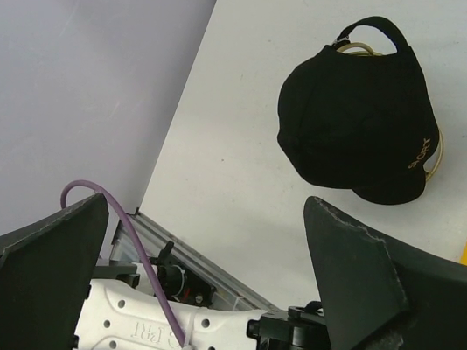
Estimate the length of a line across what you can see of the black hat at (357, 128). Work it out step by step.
Real size ~ 15.8 cm
Edges: (296, 170), (424, 83)
Size in pixels = sqrt((424 - 296)**2 + (170 - 83)**2) = 155 px
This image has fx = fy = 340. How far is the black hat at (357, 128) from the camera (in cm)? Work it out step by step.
Depth = focal length * real size / size in pixels = 340 * 15.8 / 155 = 34.7 cm
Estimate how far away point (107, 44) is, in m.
0.850
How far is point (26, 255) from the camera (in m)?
0.087
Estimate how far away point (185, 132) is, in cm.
90.4
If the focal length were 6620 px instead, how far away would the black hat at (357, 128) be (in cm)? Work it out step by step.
Depth = focal length * real size / size in pixels = 6620 * 15.8 / 155 = 674.8 cm
